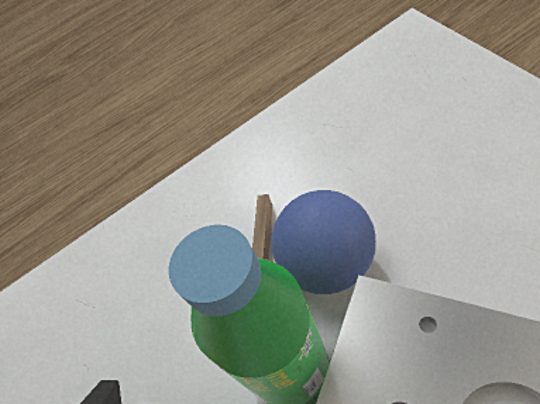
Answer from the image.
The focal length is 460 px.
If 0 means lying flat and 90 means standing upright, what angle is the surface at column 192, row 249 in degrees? 0
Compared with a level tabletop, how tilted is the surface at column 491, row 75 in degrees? 0
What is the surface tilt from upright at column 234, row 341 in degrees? 22
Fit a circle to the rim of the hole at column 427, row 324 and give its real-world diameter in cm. 0.9
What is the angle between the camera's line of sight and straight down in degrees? 37
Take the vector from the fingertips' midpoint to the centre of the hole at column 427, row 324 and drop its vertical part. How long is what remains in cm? 6.9
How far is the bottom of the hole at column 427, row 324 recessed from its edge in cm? 0.7
